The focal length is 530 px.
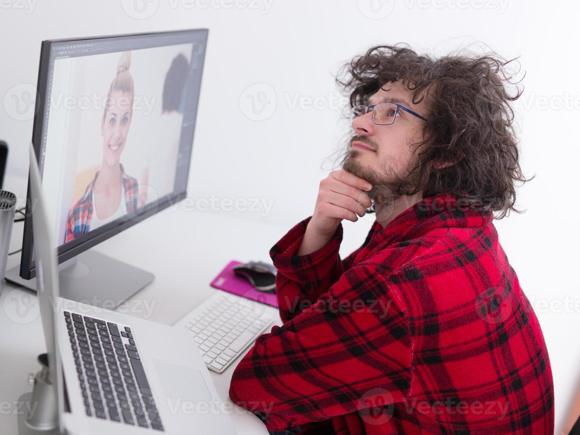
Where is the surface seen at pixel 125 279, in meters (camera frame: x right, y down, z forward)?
(-0.37, 0.14, 1.18)

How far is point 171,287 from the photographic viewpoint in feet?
4.01

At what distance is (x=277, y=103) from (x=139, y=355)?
1.11 metres

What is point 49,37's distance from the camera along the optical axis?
5.00 ft

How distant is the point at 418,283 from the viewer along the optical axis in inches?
32.4

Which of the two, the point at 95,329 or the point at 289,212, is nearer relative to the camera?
the point at 95,329

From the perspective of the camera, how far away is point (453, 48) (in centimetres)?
163

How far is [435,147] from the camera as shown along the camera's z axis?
112 cm

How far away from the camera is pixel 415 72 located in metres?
1.18

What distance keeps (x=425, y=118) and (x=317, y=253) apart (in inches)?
14.7

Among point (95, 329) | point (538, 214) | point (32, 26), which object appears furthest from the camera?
point (538, 214)

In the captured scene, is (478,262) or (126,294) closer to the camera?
(478,262)

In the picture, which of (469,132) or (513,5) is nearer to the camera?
(469,132)

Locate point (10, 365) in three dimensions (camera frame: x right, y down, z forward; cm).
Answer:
(-44, 24, 85)

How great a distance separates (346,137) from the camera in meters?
1.64

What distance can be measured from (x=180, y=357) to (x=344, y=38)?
3.82ft

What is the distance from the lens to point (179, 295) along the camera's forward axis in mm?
1197

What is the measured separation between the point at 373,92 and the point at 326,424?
845 millimetres

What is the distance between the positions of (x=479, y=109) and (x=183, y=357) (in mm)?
775

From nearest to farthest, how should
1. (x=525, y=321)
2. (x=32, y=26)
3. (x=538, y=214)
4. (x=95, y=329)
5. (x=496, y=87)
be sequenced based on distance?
(x=95, y=329) → (x=525, y=321) → (x=496, y=87) → (x=32, y=26) → (x=538, y=214)

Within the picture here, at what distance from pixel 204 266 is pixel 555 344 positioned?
129cm

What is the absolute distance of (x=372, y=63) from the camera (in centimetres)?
136

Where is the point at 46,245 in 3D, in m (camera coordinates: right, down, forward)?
(-0.25, 0.03, 0.56)
